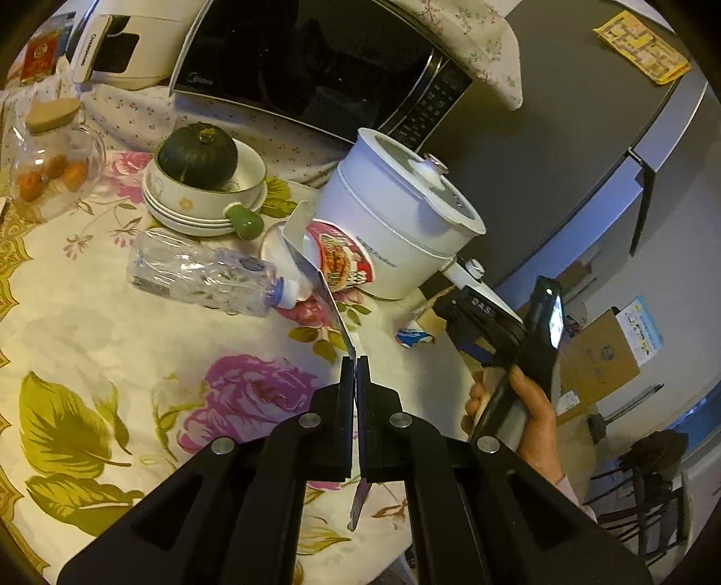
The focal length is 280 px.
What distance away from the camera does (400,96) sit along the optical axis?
360 mm

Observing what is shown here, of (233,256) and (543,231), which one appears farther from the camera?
(543,231)

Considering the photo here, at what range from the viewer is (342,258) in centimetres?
29.7

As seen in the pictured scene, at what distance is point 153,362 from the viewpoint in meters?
0.19

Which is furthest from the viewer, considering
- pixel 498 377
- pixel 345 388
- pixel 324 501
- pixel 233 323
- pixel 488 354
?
pixel 488 354

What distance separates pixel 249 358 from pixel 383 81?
43.7cm

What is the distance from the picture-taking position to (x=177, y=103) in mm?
282

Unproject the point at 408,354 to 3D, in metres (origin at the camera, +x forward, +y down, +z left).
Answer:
(0.384, 0.081, -0.077)

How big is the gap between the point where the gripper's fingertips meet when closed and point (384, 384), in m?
0.21

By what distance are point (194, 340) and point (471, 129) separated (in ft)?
2.37

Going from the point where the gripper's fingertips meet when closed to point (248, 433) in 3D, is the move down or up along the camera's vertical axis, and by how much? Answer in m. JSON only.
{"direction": "down", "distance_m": 0.081}

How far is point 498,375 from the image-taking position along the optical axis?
234mm

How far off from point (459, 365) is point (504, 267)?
22.8 cm

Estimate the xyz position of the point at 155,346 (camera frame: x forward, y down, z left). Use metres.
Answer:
(0.201, 0.044, 0.179)

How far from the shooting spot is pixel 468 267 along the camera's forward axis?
0.42 m

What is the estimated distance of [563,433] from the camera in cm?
118.6

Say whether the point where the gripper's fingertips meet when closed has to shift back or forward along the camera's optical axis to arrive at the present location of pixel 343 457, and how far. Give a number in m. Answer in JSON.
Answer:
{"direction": "back", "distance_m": 0.062}

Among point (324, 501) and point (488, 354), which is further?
point (488, 354)

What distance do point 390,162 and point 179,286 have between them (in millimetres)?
264

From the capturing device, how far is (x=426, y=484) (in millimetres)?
53

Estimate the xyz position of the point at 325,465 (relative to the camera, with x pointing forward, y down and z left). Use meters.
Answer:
(0.066, 0.046, 0.008)

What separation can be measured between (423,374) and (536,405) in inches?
7.74

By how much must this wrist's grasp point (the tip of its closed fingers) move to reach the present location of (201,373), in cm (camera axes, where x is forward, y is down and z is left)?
(8.4, 3.3, 13.7)

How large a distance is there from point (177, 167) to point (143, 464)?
0.29 m

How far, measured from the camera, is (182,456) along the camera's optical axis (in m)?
0.16

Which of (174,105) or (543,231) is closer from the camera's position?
(174,105)

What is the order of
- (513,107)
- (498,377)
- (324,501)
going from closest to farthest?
(324,501) → (498,377) → (513,107)
